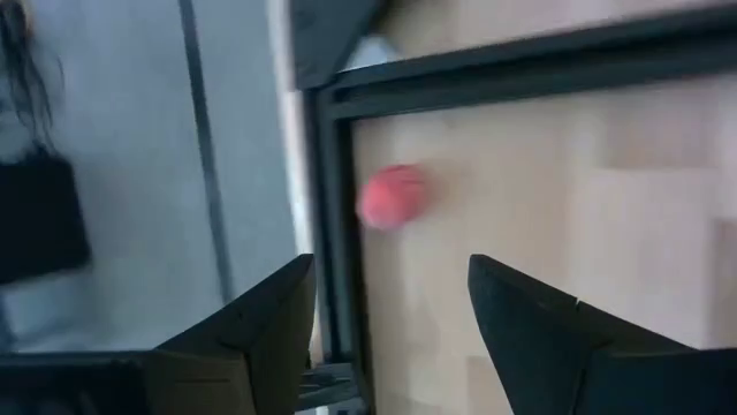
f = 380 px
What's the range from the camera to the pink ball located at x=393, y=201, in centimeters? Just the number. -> 16.3
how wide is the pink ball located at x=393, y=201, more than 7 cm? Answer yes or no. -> no
